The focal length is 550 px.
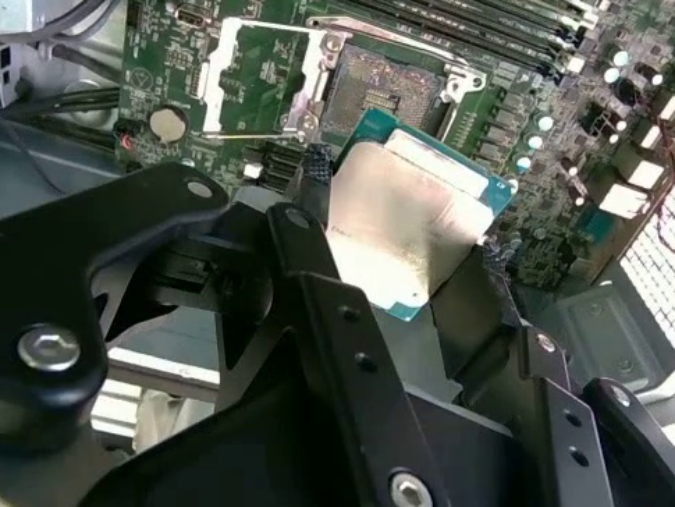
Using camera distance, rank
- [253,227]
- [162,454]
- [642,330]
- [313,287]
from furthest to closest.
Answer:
[642,330] → [253,227] → [313,287] → [162,454]

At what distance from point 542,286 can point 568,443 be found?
31.5 centimetres

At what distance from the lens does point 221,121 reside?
326 mm

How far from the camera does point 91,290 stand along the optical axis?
2.93 inches

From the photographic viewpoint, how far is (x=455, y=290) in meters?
0.147

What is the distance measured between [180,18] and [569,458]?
0.912 feet

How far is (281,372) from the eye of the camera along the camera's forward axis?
0.086 m

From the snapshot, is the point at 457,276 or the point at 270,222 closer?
the point at 270,222

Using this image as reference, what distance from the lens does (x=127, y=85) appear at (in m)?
0.316

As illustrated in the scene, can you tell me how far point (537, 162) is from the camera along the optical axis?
32.9 cm

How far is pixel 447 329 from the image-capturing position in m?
0.142

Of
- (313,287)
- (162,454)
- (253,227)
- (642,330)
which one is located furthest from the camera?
(642,330)

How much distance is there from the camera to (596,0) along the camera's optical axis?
10.86 inches

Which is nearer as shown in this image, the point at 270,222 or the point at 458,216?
the point at 270,222

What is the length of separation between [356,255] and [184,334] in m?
0.125

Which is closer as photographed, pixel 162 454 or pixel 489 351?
pixel 162 454

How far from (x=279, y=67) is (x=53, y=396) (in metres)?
0.273

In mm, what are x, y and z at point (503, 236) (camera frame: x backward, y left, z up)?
(-360, -109, 11)

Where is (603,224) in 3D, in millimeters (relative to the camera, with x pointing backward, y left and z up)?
(-341, -167, 18)

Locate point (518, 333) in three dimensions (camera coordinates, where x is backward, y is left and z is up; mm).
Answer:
(-118, -39, -17)

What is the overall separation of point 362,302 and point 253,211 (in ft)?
0.126

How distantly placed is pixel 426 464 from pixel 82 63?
332 mm

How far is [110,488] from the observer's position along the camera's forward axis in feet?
0.184
